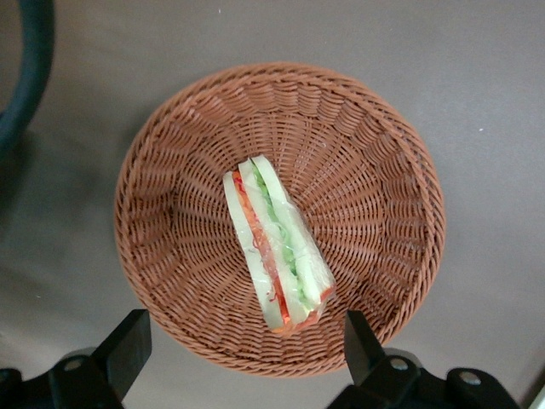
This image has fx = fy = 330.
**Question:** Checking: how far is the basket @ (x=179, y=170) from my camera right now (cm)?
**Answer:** roughly 32.7 cm

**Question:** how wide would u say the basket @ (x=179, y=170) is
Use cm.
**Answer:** roughly 29.0 cm

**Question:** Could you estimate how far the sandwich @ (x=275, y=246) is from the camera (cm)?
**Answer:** roughly 25.2 cm

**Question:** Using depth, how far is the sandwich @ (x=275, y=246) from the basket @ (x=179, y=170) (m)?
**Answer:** roughly 0.138 m

